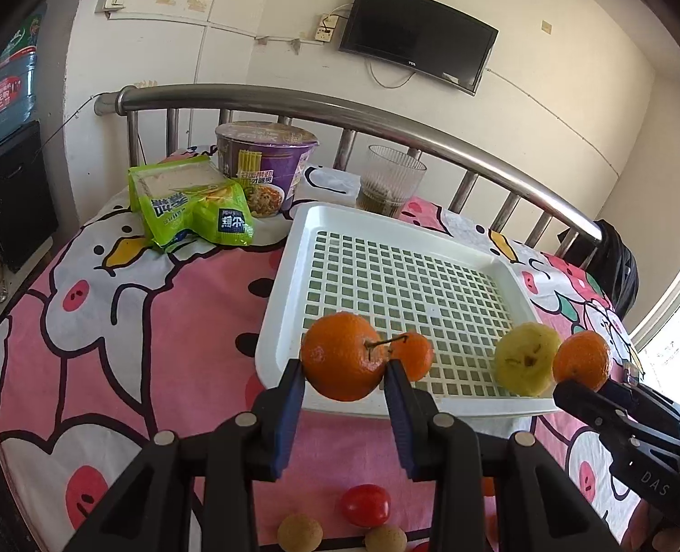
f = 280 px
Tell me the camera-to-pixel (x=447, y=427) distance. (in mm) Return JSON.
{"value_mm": 67}
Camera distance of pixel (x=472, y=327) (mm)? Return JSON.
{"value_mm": 280}
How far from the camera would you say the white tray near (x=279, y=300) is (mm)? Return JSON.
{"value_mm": 206}
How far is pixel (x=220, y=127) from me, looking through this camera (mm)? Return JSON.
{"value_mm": 298}
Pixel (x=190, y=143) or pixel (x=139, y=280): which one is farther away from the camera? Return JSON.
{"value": "pixel (x=190, y=143)"}
